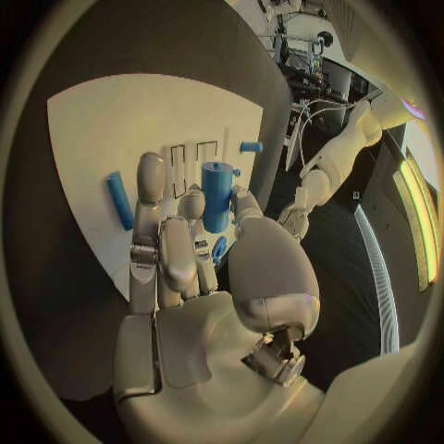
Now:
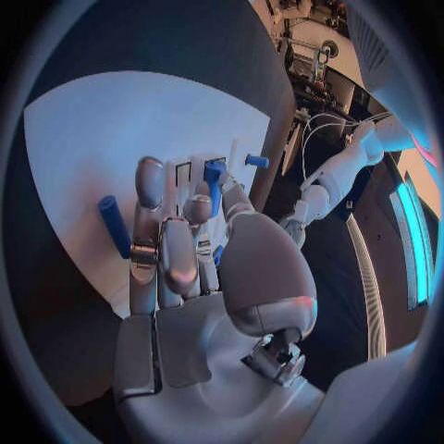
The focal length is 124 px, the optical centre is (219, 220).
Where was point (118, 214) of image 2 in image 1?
[123, 188]
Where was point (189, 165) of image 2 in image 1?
[182, 147]
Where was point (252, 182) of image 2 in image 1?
[250, 172]
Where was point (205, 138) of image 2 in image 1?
[199, 126]
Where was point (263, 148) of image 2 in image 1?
[258, 137]
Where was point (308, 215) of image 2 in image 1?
[309, 201]
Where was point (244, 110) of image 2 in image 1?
[235, 101]
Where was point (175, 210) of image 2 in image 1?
[172, 190]
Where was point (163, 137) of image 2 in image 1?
[161, 126]
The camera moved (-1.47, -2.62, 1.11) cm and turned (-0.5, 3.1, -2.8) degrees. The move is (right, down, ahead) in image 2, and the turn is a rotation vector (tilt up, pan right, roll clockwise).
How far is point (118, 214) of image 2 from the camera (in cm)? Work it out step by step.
In image 1: (123, 188)
Lens distortion: too large to triangulate
Depth ≈ 8.0 cm
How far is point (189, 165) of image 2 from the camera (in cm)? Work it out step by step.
In image 1: (182, 147)
Lens distortion: too large to triangulate
Depth ≈ 12.2 cm
